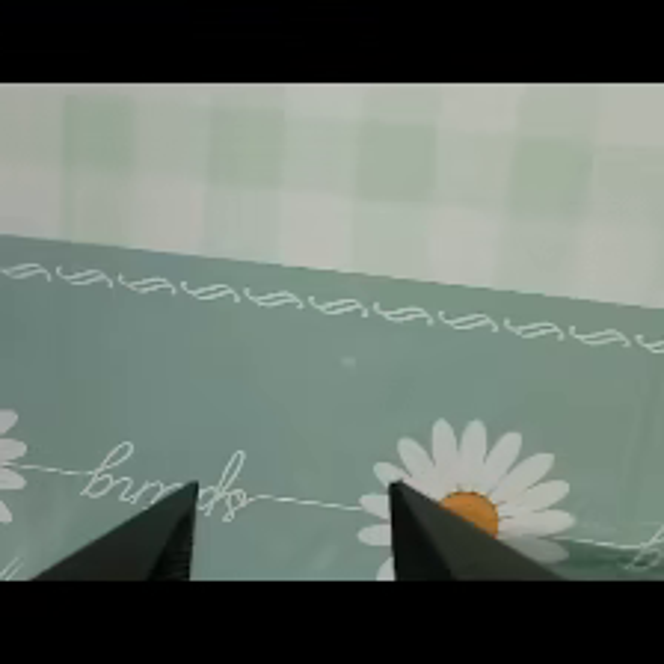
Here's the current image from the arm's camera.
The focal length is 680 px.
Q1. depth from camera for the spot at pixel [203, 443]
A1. 0.390 metres

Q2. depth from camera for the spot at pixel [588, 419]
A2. 0.374 metres

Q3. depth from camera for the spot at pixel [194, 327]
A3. 0.378 metres

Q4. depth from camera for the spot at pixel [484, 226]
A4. 0.360 metres

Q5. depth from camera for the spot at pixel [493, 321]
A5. 0.369 metres

